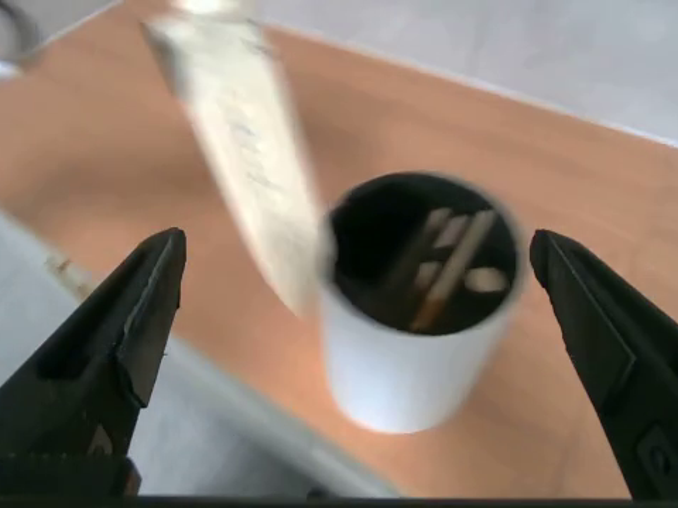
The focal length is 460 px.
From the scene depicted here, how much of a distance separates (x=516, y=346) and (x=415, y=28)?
52.4 centimetres

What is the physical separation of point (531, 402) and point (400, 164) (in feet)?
1.169

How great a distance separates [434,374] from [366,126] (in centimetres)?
47.9

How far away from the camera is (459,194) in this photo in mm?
357

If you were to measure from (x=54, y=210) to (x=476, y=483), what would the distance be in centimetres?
63.7

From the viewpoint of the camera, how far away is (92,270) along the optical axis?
1.890ft

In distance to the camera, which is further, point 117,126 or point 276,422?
point 117,126

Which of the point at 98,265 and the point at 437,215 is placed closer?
the point at 437,215

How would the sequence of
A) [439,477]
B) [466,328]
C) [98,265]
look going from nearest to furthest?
[466,328] → [439,477] → [98,265]

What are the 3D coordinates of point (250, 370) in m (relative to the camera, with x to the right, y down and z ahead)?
(-0.092, 0.122, 0.483)

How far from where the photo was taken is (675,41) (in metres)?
0.571

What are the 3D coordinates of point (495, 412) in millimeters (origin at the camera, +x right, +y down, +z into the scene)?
(149, 152, 445)

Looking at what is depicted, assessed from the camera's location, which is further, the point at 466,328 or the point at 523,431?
the point at 523,431

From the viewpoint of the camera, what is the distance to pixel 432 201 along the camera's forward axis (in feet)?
1.187

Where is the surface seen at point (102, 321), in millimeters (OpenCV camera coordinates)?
(-47, 13, 91)

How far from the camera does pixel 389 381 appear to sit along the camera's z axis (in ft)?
1.093

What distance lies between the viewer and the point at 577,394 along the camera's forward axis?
45.2 centimetres

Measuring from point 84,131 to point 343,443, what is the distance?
660mm

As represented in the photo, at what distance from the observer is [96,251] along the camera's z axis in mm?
595

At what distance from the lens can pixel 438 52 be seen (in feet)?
2.448

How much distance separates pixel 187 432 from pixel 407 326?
112.9 centimetres

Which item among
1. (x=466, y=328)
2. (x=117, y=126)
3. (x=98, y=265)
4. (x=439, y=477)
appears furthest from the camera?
(x=117, y=126)

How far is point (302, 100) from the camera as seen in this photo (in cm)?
77.0
